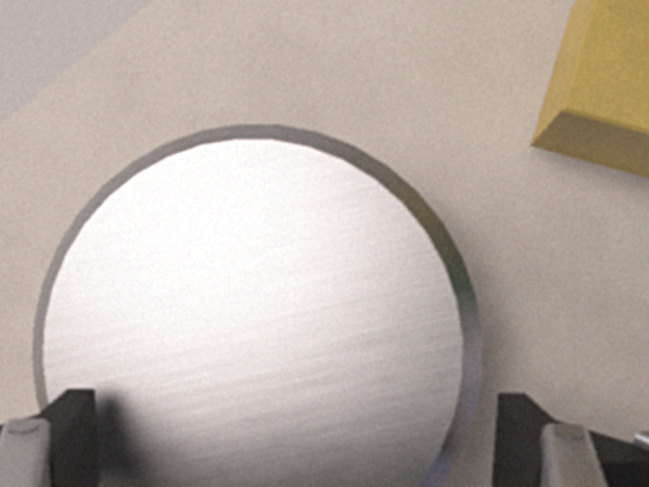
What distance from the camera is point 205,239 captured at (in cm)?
14.5

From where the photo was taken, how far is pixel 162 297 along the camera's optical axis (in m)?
0.145

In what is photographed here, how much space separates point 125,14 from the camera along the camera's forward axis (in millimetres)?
187

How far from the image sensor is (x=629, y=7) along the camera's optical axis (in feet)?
0.478

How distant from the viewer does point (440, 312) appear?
0.462ft

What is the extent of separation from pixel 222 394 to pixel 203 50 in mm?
84

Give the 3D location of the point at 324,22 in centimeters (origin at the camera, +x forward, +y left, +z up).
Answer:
(18.3, 0.0, 5.1)

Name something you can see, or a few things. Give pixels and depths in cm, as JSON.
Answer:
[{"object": "block", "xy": [646, 70], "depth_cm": 14.5}, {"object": "can", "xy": [263, 322], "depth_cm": 14.3}]

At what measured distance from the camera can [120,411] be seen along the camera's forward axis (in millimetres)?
144

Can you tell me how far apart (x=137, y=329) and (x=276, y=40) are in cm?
7.8

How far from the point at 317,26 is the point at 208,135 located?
0.162 ft

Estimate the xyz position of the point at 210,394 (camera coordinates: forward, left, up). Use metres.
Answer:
(0.143, 0.021, -0.027)

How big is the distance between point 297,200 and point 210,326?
1.10 inches

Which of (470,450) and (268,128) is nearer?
(268,128)

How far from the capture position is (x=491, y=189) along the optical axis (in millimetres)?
177

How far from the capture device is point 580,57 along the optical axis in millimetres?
146
